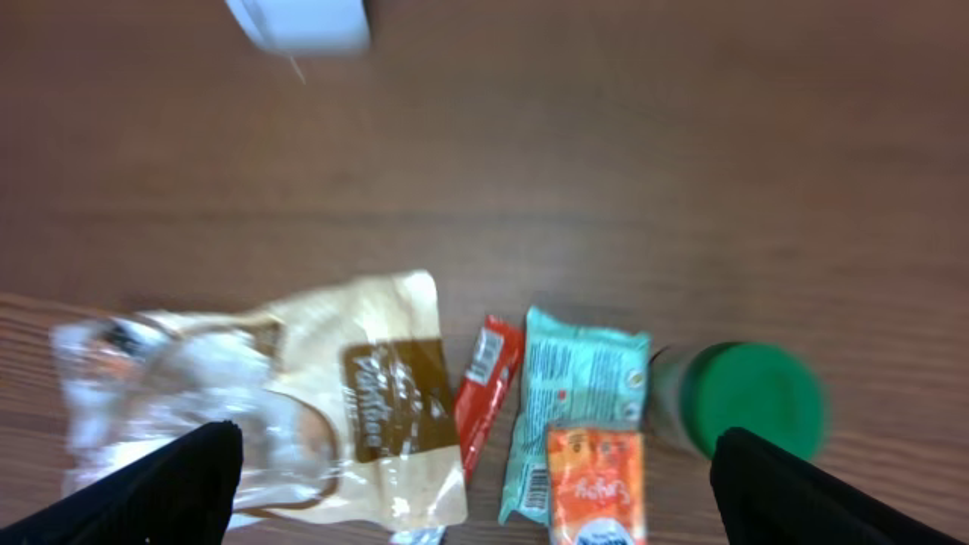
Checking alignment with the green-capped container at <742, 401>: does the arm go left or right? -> Right, I think.
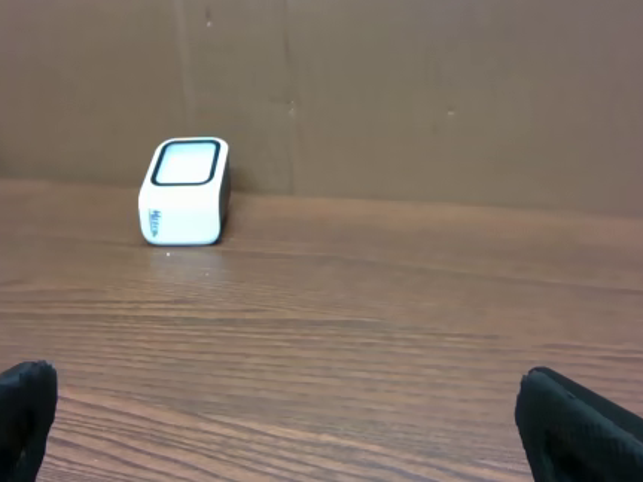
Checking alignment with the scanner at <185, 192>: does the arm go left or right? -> Left, I think.
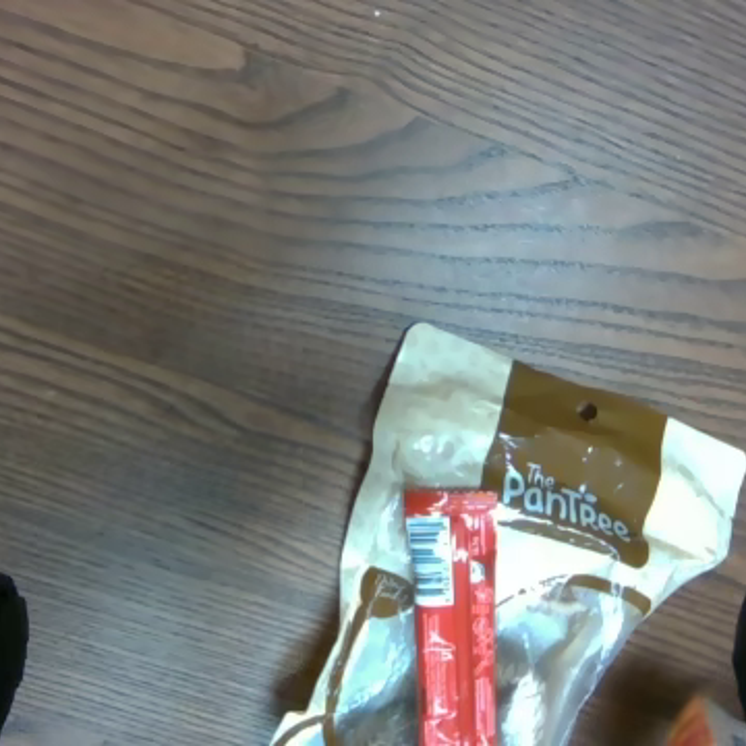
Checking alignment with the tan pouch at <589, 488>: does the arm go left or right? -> Right, I think.
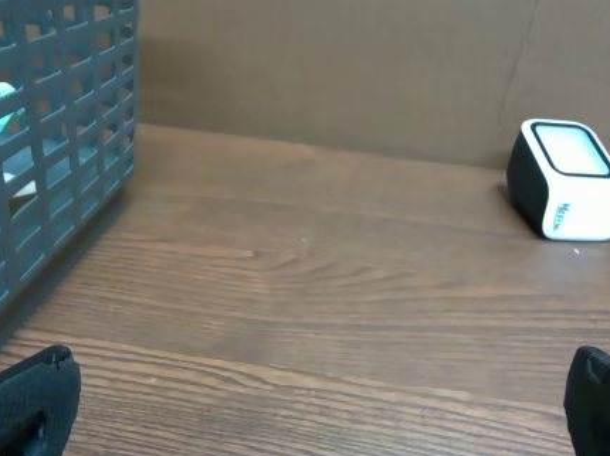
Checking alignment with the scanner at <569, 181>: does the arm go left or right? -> Right, I think.
